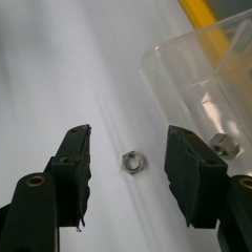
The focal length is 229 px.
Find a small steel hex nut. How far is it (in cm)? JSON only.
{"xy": [133, 162], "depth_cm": 23.2}
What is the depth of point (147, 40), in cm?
27.9
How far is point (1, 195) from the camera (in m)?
0.236
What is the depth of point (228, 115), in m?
0.237
